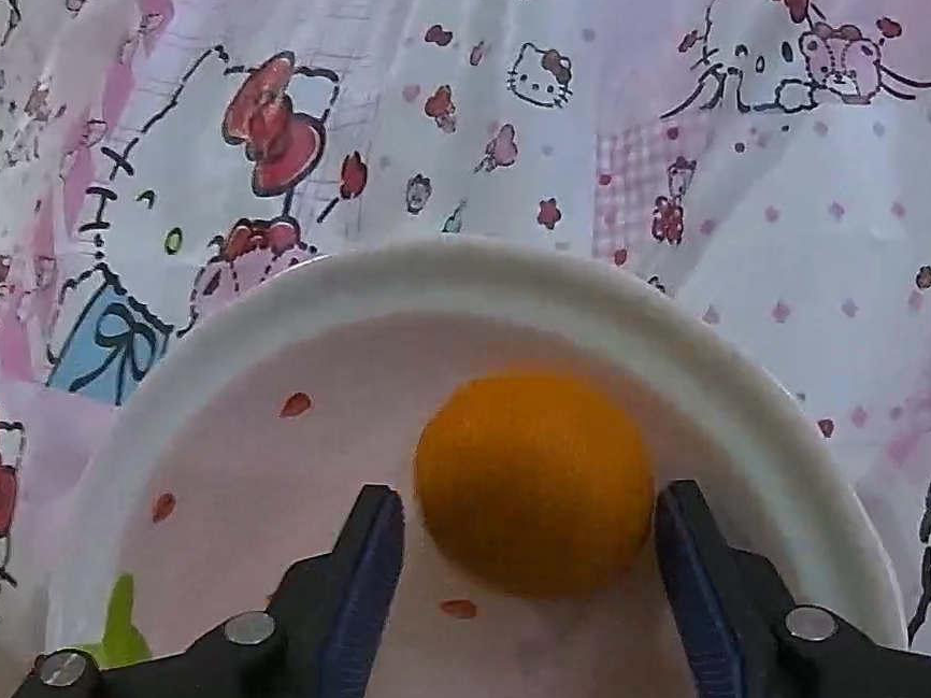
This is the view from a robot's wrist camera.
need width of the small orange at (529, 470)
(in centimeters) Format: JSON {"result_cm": 4.3}
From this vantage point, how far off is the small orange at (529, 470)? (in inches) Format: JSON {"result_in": 4.2}
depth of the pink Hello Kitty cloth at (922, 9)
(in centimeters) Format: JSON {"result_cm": 14.3}
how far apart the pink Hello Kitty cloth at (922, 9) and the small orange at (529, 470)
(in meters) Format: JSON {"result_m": 0.159}
